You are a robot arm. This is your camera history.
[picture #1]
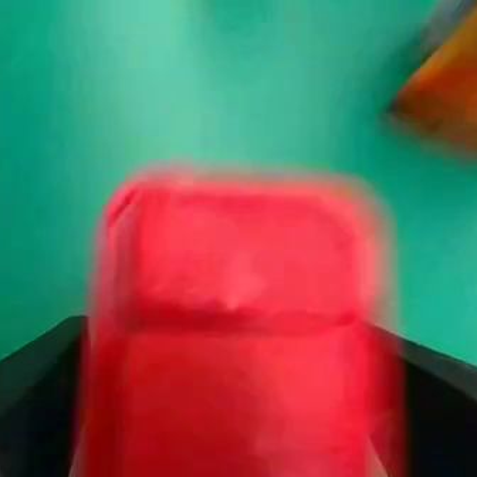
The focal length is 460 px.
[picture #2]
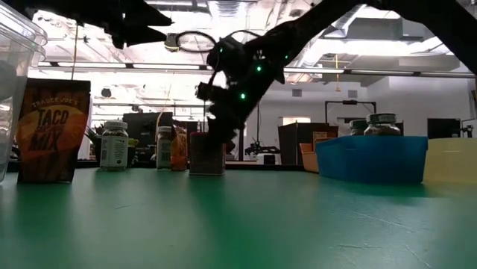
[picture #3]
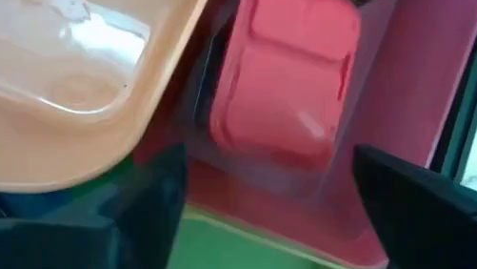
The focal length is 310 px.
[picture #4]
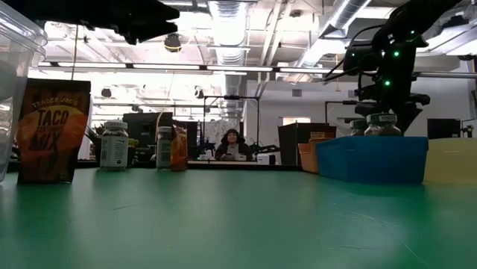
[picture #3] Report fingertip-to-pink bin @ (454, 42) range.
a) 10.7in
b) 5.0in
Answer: b)
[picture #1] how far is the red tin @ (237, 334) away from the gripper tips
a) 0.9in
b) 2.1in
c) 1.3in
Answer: c)
